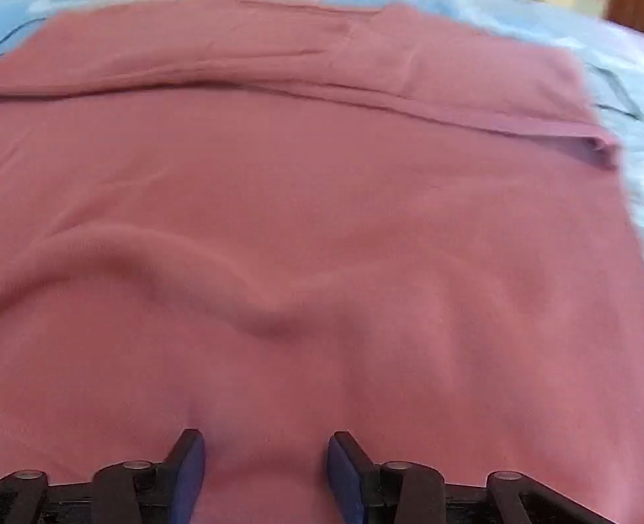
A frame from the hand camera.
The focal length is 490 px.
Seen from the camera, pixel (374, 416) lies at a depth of 152 mm.
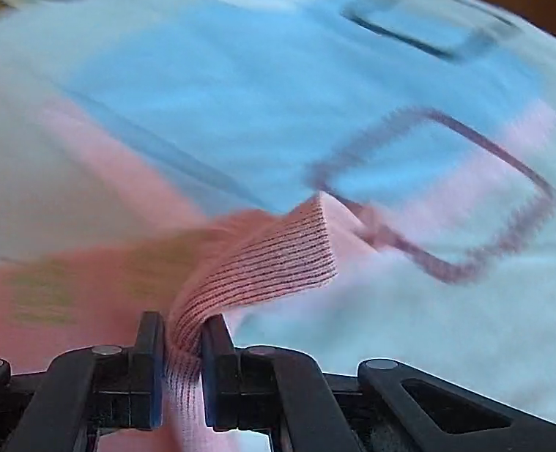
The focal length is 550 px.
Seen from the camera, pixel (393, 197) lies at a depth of 283 mm.
